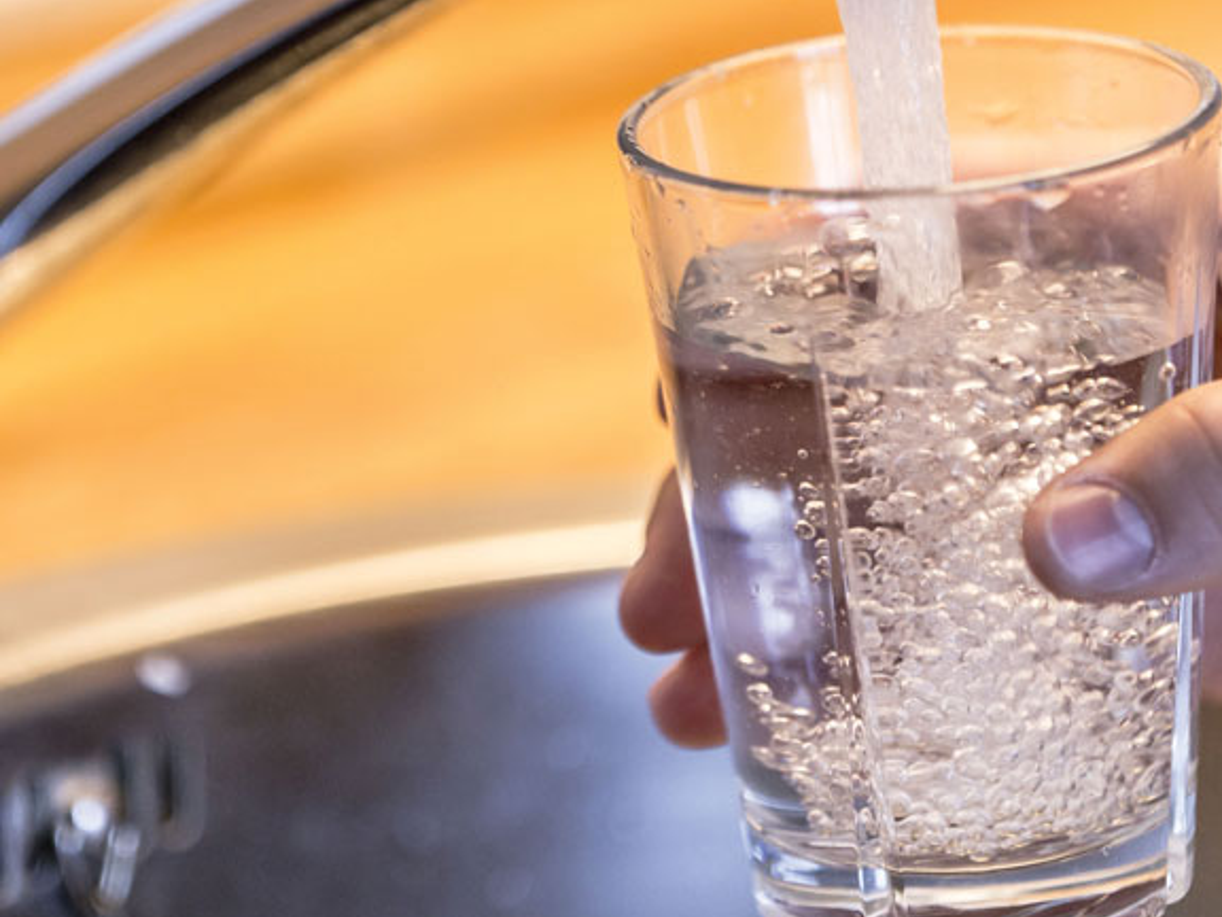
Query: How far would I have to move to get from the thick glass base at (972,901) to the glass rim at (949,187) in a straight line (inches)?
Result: That's roughly 4.1 inches.
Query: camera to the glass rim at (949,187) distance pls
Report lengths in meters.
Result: Roughly 0.441 meters from the viewpoint.
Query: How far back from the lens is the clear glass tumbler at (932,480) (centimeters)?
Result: 46.1 centimeters from the camera.
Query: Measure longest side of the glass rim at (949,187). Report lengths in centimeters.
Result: Approximately 7.8 centimeters.
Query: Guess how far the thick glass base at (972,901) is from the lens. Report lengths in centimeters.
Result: Looks like 48.8 centimeters.
